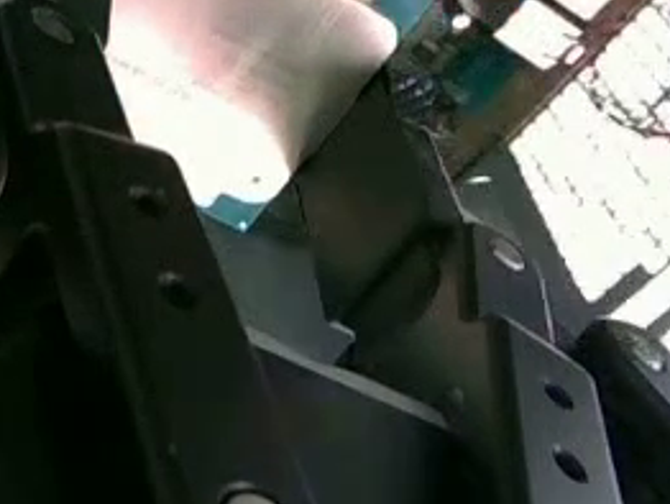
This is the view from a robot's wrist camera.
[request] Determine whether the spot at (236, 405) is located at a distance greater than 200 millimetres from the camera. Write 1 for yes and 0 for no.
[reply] 0
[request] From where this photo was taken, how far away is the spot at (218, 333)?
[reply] Roughly 78 millimetres from the viewpoint.
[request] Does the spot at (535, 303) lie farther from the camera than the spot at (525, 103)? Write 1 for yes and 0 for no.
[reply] 0
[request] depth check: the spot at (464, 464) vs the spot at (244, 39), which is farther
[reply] Farther: the spot at (244, 39)
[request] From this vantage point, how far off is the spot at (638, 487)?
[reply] 111 millimetres from the camera.
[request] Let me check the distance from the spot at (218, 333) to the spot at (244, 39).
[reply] That's roughly 74 millimetres.
